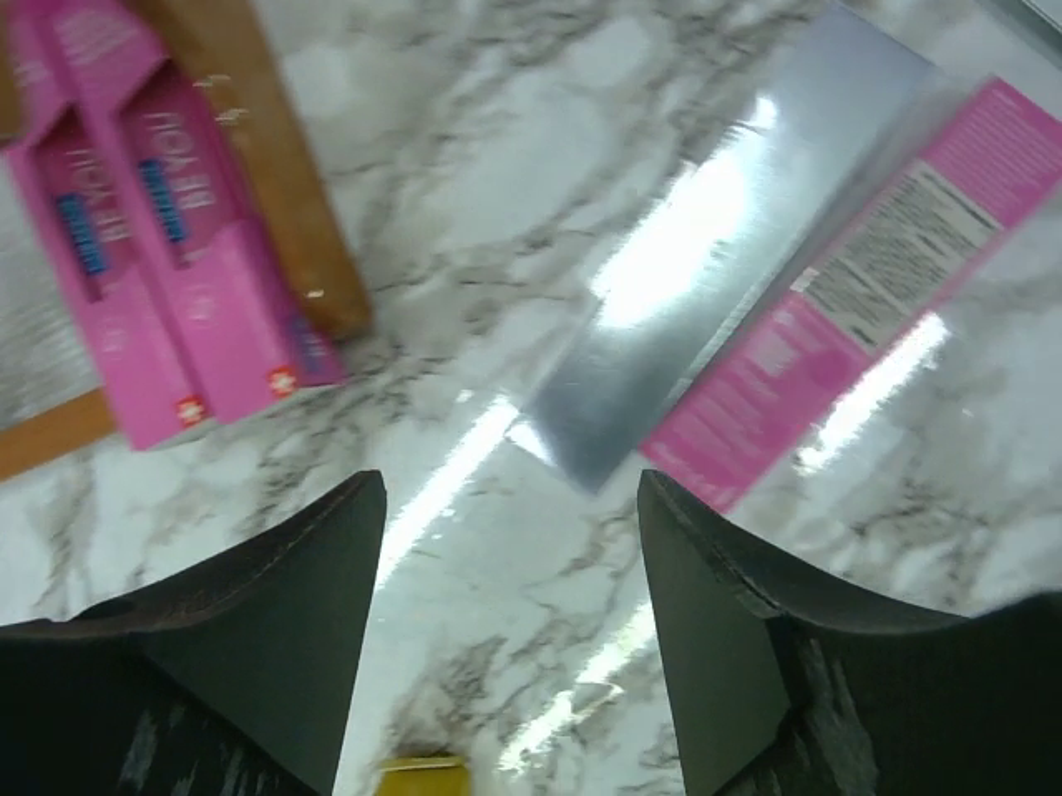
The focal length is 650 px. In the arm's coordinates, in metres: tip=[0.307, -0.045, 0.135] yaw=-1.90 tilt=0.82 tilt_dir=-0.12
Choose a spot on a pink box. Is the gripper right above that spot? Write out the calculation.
Pink box: at (989, 169)
Where the gripper would land: (564, 443)
Error right in the image: about 0.131 m
Error up in the image: about 0.085 m
Image right, in the arm's axes = (cos(yaw), sin(yaw)) = (cos(-1.90), sin(-1.90)) = (-0.323, -0.946)
Image up, in the arm's axes = (-sin(yaw), cos(yaw)) = (0.946, -0.323)
Move = error right * image right + error up * image up = 0.131 * (-0.323, -0.946) + 0.085 * (0.946, -0.323) = (0.038, -0.151) m
New position = tip + move = (0.307, -0.045) + (0.038, -0.151) = (0.345, -0.196) m
Length of the move = sqrt(0.038^2 + (-0.151)^2) = 0.156 m
Lined up (within 0.02 m)? 0.156 >= 0.02, so no
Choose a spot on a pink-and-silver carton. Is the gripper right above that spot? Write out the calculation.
Pink-and-silver carton: at (241, 327)
Where the gripper would land: (564, 443)
Error right in the image: about -0.109 m
Error up in the image: about 0.040 m
Image right, in the arm's axes = (cos(yaw), sin(yaw)) = (cos(-1.90), sin(-1.90)) = (-0.323, -0.946)
Image up, in the arm's axes = (-sin(yaw), cos(yaw)) = (0.946, -0.323)
Move = error right * image right + error up * image up = -0.109 * (-0.323, -0.946) + 0.040 * (0.946, -0.323) = (0.073, 0.090) m
New position = tip + move = (0.307, -0.045) + (0.073, 0.090) = (0.380, 0.045) m
Length of the move = sqrt(0.073^2 + 0.090^2) = 0.116 m
Lined up (within 0.02 m)? 0.116 >= 0.02, so no
